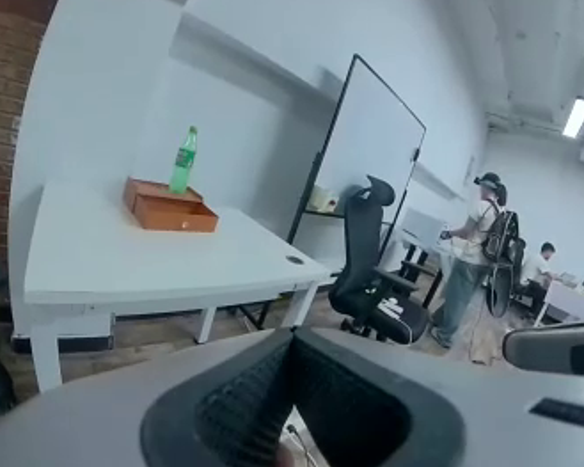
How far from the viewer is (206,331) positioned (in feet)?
4.364

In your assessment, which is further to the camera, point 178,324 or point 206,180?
point 178,324

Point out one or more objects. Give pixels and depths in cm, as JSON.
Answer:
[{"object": "green bottle", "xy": [187, 157], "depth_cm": 83.2}]

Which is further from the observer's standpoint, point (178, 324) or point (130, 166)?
point (178, 324)

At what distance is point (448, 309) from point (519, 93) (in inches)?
125.96

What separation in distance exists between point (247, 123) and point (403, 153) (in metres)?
1.256

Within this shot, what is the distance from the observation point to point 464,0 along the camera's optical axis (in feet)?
5.617

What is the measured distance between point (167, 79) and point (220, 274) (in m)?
0.862

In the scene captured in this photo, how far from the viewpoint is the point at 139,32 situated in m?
0.656

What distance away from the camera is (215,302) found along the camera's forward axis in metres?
0.583

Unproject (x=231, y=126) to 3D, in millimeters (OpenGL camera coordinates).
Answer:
(-297, 520, -1222)

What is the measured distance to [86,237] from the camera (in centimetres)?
51.3

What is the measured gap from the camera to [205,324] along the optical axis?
1.298 meters

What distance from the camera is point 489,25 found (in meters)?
1.878

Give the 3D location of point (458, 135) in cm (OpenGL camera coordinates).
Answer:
(228.7, 127.9, -315.8)

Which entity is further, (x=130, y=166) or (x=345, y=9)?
(x=345, y=9)

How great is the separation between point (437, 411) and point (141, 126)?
1.026 m

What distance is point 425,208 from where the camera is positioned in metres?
3.307
